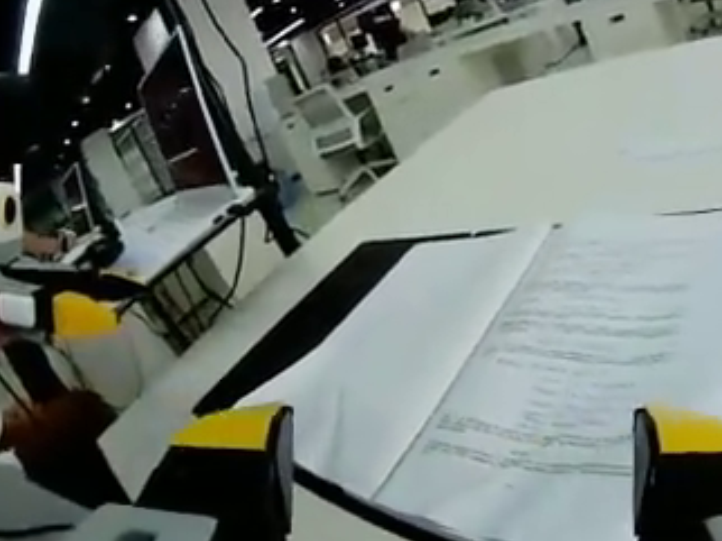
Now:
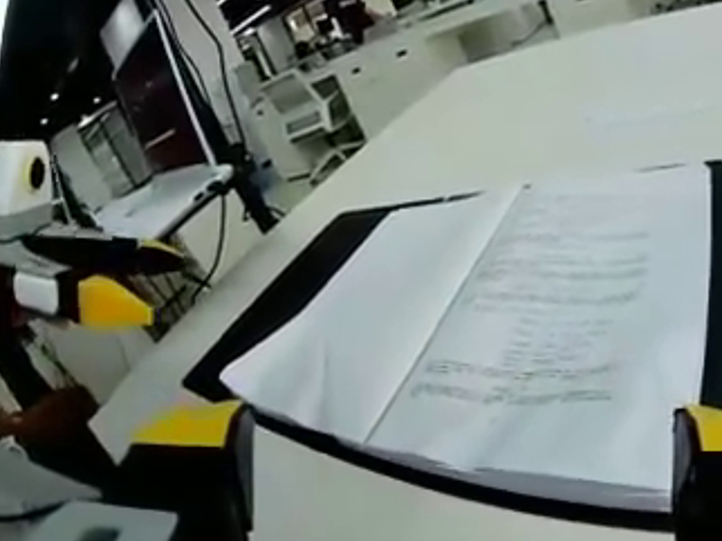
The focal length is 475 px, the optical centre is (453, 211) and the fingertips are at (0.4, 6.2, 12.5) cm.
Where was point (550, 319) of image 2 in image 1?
[574, 379]
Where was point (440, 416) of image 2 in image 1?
[453, 477]
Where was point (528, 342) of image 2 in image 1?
[549, 402]
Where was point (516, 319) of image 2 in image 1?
[539, 377]
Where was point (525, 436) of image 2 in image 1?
[542, 507]
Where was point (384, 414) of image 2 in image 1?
[395, 469]
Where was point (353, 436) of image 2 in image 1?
[361, 490]
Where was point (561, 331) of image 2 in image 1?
[585, 392]
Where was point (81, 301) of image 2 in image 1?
[56, 319]
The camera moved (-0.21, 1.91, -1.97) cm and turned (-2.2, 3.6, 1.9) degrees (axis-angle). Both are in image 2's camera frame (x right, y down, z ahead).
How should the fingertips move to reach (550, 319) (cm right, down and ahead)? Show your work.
Same point in image 1: (574, 379)
Lens distortion: too large to triangulate
Depth ≈ 29.8 cm
Right of the camera ≈ 6.3 cm
Down from the camera ≈ 7.1 cm
From the fingertips = (right, down, depth) - fingertips = (6.3, 7.1, 29.8) - (0.4, 6.2, 12.5) = (5.9, 0.9, 17.3) cm
Is that point where the fingertips would close? no
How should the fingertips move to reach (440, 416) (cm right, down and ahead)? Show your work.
Same point in image 1: (453, 477)
Lens distortion: too large to triangulate
Depth ≈ 26.1 cm
Right of the camera ≈ -0.8 cm
Down from the camera ≈ 12.1 cm
From the fingertips = (right, down, depth) - fingertips = (-0.8, 12.1, 26.1) - (0.4, 6.2, 12.5) = (-1.2, 5.9, 13.6) cm
Is that point where the fingertips would close? no
